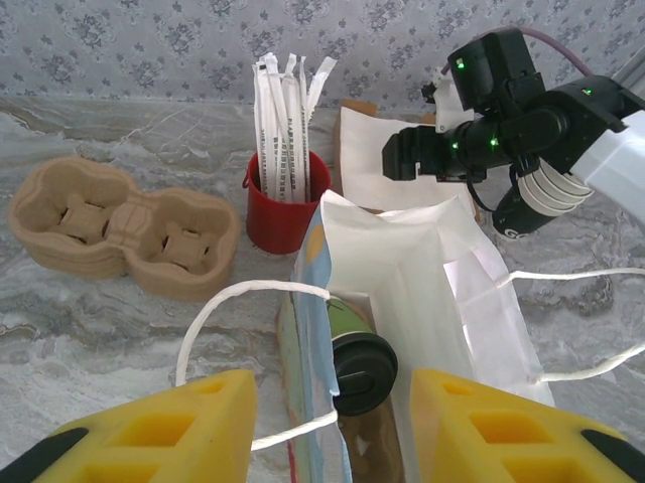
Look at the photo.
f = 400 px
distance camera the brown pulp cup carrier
42.6 centimeters

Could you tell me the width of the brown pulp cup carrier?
10.4 centimeters

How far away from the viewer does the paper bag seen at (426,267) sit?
34.4 centimeters

